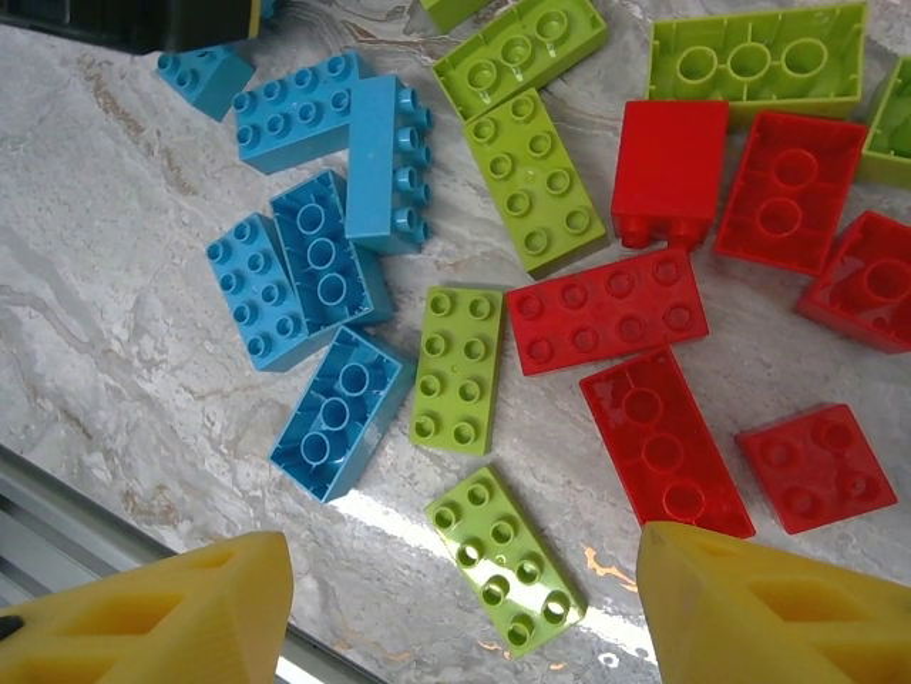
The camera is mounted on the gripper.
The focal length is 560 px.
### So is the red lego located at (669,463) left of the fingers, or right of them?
right

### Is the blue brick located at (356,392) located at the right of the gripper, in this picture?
no

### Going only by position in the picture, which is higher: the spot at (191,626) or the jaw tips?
the jaw tips

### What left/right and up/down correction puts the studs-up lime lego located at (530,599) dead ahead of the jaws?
1.0 inches right; 3.9 inches down

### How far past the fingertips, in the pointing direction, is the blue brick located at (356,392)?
about 4.7 inches

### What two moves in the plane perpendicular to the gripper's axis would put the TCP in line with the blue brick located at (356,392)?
1.6 inches left; 1.5 inches down

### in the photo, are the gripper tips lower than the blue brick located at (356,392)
yes

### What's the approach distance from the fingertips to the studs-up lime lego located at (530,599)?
about 2.9 inches

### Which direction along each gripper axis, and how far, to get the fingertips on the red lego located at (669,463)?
2.7 inches right; 1.5 inches down; 2.9 inches forward

